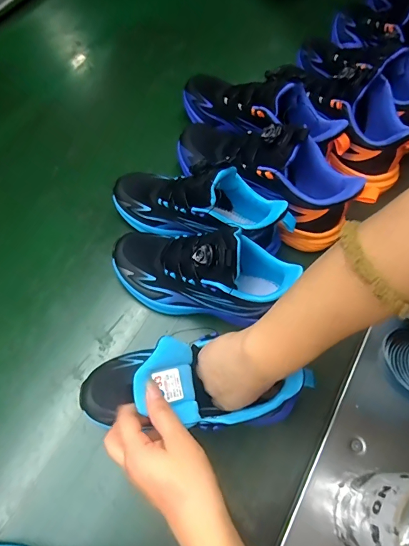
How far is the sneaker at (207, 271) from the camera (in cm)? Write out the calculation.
Opposite edges: (114, 248), (299, 277)
Real size across the view: about 21.0 cm
Size in pixels = sqrt((299 - 114)^2 + (277 - 248)^2) = 187 px
Focal length: about 370 px
Distance from the camera = focal length * real size / size in pixels = 370 * 21.0 / 187 = 41.6 cm
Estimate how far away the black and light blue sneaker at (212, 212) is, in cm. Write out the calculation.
Opposite edges: (113, 189), (294, 219)
Real size across the view: about 22.5 cm
Size in pixels = sqrt((294 - 113)^2 + (219 - 189)^2) = 183 px
Distance from the camera = focal length * real size / size in pixels = 370 * 22.5 / 183 = 45.5 cm
